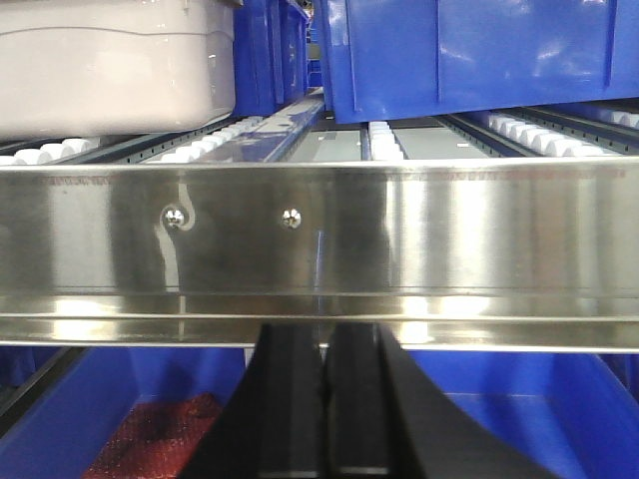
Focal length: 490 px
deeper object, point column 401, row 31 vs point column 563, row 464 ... point column 563, row 464
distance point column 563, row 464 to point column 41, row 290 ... 32 inches
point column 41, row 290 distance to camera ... 10 inches
